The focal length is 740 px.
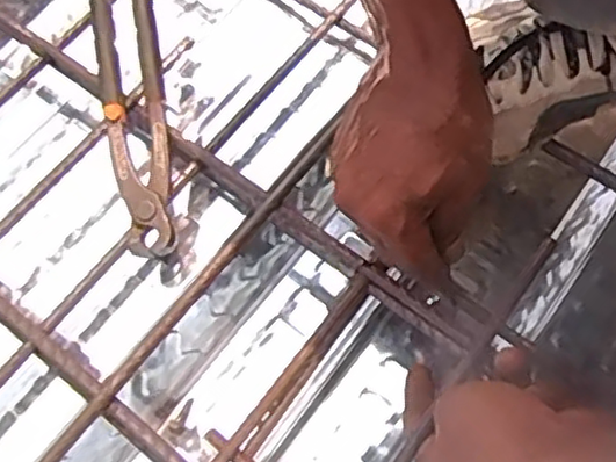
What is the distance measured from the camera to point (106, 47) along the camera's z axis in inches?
20.17

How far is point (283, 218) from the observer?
479 mm

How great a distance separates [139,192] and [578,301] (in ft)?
0.93

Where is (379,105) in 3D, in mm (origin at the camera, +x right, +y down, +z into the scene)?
(37, -64, 372)

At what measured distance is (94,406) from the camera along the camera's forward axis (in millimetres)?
434

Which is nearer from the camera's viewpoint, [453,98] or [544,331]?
[453,98]

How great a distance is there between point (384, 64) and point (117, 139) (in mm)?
202

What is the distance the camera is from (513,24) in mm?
450

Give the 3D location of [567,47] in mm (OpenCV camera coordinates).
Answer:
(155, -109, 424)

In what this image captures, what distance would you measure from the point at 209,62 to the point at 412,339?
271mm

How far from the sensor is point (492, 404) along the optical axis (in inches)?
13.38

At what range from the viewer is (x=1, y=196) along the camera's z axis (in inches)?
24.88

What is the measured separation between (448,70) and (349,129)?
0.223 ft

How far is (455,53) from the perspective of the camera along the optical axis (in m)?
0.35

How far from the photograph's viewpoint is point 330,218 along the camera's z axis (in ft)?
1.83

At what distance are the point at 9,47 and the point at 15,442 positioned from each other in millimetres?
340

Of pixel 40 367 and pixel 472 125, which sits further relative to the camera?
pixel 40 367

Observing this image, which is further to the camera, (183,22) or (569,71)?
(183,22)

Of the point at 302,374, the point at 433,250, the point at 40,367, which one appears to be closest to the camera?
the point at 433,250

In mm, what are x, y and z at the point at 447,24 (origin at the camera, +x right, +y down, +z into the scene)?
(67, -100, 348)

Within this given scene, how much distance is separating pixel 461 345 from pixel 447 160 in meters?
0.12

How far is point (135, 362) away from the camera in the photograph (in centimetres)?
44.3

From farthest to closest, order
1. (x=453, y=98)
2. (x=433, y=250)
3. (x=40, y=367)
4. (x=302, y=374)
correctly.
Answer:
(x=40, y=367)
(x=302, y=374)
(x=433, y=250)
(x=453, y=98)
